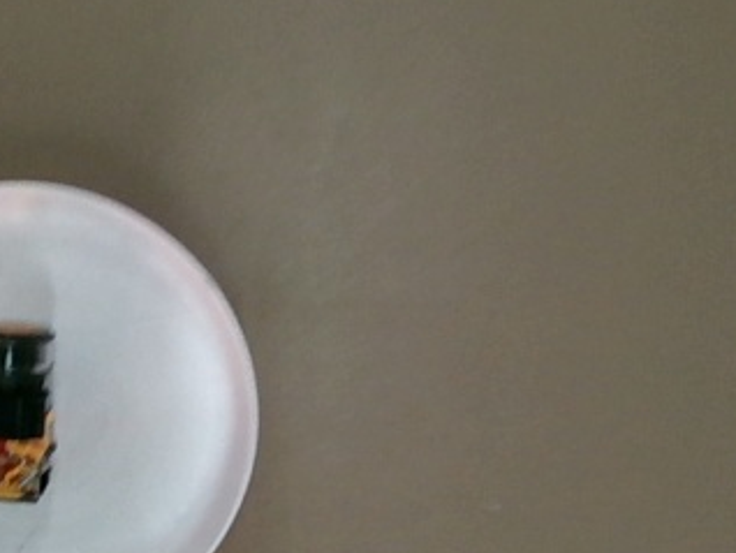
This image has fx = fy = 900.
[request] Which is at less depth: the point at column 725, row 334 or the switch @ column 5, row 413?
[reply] the switch @ column 5, row 413
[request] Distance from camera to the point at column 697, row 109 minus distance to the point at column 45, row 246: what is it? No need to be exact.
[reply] ~61 mm
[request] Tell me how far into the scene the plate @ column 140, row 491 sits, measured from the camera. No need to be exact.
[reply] ~351 mm
